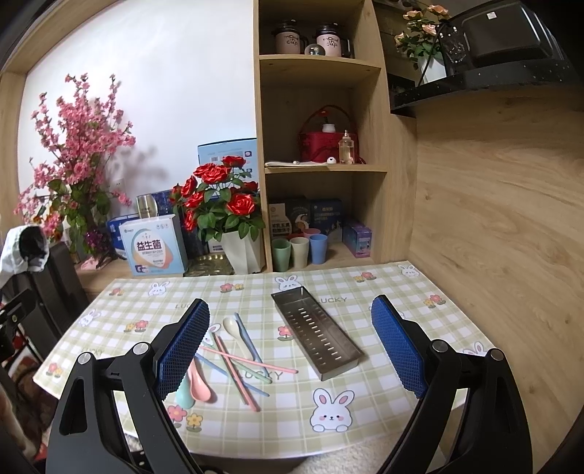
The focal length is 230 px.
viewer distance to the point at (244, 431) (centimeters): 26.7
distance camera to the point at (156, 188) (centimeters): 98.8
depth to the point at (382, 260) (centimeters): 80.2
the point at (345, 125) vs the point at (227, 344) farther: point at (345, 125)
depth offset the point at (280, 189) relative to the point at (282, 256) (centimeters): 22.7
